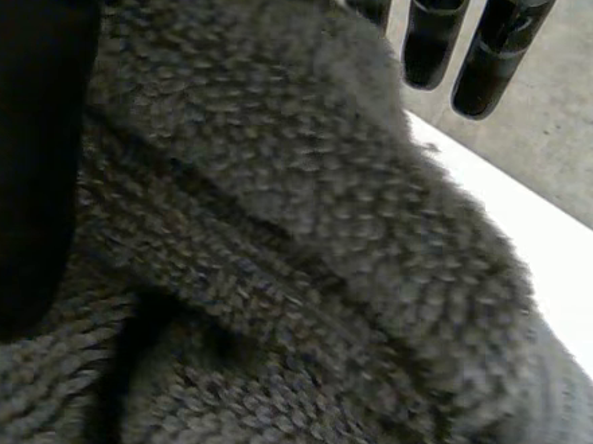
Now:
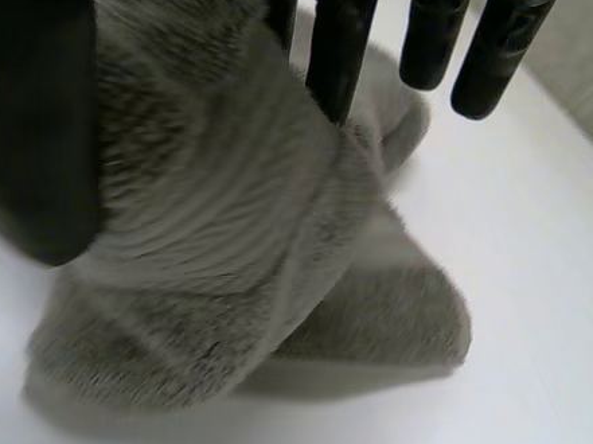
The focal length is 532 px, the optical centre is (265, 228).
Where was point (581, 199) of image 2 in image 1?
[486, 211]
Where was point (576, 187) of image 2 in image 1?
[475, 199]
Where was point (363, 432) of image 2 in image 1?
out of view
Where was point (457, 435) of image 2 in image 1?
out of view
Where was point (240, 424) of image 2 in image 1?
out of view
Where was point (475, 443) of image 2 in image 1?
out of view
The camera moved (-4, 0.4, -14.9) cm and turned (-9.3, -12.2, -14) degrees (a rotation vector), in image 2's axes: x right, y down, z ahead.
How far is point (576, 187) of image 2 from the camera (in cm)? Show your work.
Match in image 1: (475, 199)
Lens distortion: small
Without the rotation = (475, 199) rotated by (9.3, 12.2, 14) degrees = (636, 177)
Parallax in x = 636 - 576 = 60 px
Pixels from centre = 636 - 265 = 371 px
Depth = (focal length · move right - pixels from centre · move ahead) / parallax = (532 · (-4) - 371 · (-14.9)) / 60 = (-2128 - (-5527.9)) / 60 = 3399.9 / 60 = 56.7 cm
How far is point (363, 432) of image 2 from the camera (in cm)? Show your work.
Match in image 1: out of view, so can't triangulate
Depth ≈ 35.5 cm
